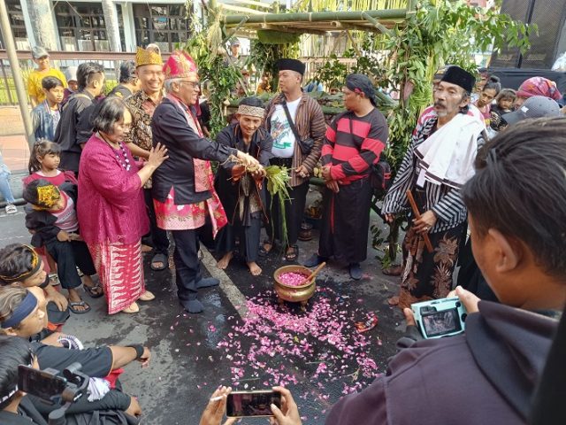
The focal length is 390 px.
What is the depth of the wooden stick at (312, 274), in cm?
359.8
